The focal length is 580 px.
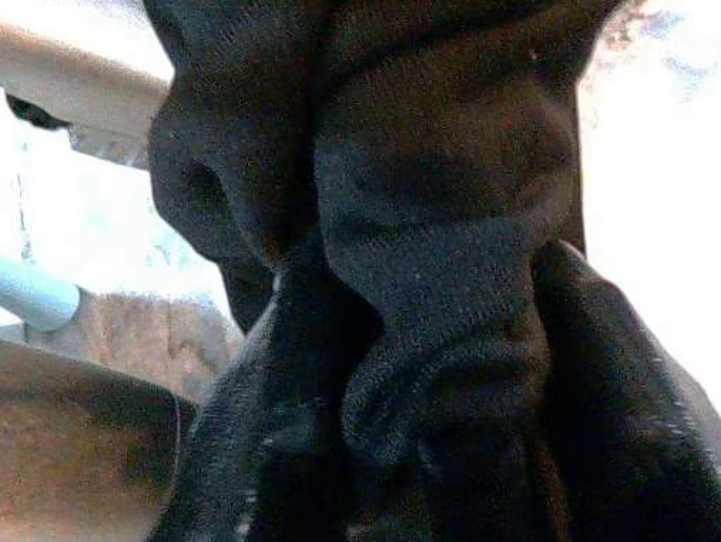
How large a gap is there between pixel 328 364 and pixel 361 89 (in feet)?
0.101

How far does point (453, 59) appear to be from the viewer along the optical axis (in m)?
0.061

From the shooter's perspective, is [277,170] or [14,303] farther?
[14,303]

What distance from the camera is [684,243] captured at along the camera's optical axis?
828 mm

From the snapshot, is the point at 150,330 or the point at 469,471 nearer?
the point at 469,471

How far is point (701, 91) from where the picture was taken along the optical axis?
93.1cm

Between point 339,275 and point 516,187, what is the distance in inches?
0.93

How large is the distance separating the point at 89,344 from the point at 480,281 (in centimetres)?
102.4

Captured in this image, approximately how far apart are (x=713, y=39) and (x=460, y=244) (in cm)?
117.6

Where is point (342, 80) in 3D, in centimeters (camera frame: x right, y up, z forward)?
(-0.2, 2.1, 6.4)

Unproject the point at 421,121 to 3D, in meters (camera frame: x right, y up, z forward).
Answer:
(0.007, 0.016, 0.061)

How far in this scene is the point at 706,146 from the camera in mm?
888

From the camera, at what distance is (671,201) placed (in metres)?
0.859

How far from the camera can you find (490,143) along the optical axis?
2.46 inches

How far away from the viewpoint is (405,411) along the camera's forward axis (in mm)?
63

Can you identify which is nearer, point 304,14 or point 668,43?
point 304,14

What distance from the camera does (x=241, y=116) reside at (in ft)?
0.226

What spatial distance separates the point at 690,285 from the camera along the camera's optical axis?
800 millimetres

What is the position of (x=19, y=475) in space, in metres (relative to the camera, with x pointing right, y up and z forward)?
(-0.092, -0.055, 0.164)

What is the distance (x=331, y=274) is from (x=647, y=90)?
3.462ft
